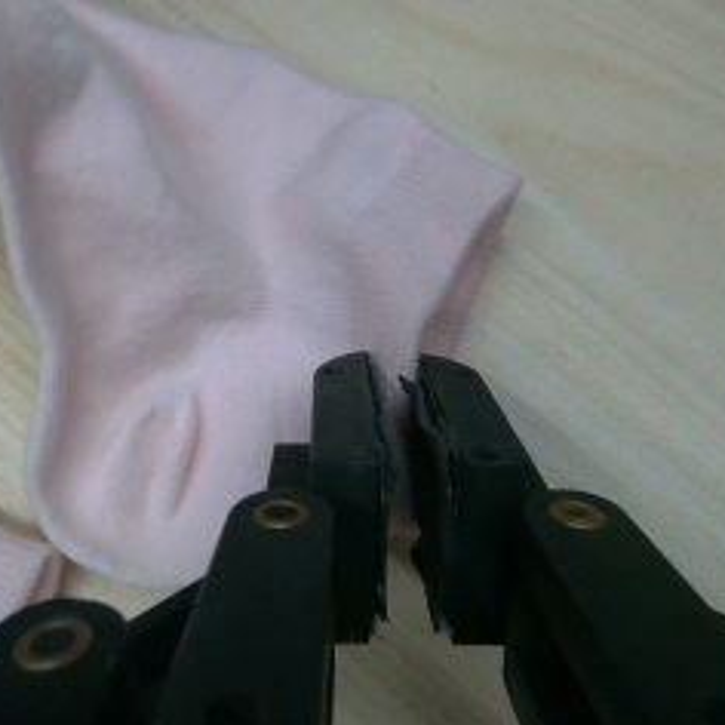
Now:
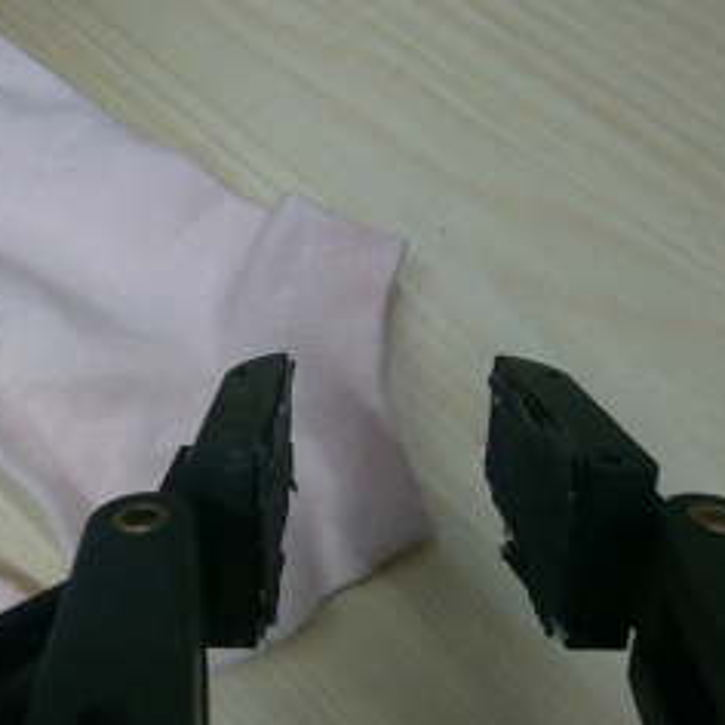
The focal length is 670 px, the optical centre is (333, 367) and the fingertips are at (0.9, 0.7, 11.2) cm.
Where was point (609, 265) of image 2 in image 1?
[628, 111]
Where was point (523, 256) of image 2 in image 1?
[528, 108]
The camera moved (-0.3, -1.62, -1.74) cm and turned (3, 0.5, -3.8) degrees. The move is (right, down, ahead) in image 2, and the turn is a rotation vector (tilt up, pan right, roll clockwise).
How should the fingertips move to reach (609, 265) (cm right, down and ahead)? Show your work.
Match in image 1: (628, 111)
Lens distortion: small
Corrected for the turn = (628, 111) rotated by (-3, -0.5, 3.8) degrees = (631, 171)
Shift in y = 171 - 265 = -94 px
Pixels from centre = 171 - 367 = -196 px
Depth = (focal length * move down - pixels from centre * move ahead) / shift = (670 * (-1.62) - (-196) * (-1.74)) / (-94) = (-1085.4 - 341.04) / (-94) = -1426.44 / (-94) = 15.2 cm
Right of the camera = (x - centre x) * depth / focal length = (609 - 333) * 15.2 / 670 = 6.3 cm
Down from the camera = (y - centre y) * depth / focal length = (265 - 367) * 15.2 / 670 = -2.3 cm
Offset = (right, down, depth) - fingertips = (6.3, -2.3, 15.2) - (0.9, 0.7, 11.2) = (5.4, -3.0, 4.0) cm
Between the fingers? no
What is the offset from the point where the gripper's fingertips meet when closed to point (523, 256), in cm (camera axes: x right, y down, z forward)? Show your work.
Match in image 1: (528, 108)
Lens distortion: small
Corrected for the turn = (528, 108) rotated by (-3, -0.5, 3.8) degrees = (533, 161)
Shift in y = 161 - 256 = -95 px
Pixels from centre = 161 - 367 = -206 px
Depth = (focal length * move down - pixels from centre * move ahead) / shift = (670 * (-1.62) - (-206) * (-1.74)) / (-95) = (-1085.4 - 358.44) / (-95) = -1443.84 / (-95) = 15.2 cm
Right of the camera = (x - centre x) * depth / focal length = (523 - 333) * 15.2 / 670 = 4.3 cm
Down from the camera = (y - centre y) * depth / focal length = (256 - 367) * 15.2 / 670 = -2.5 cm
Offset = (right, down, depth) - fingertips = (4.3, -2.5, 15.2) - (0.9, 0.7, 11.2) = (3.4, -3.2, 4.0) cm
Between the fingers? no
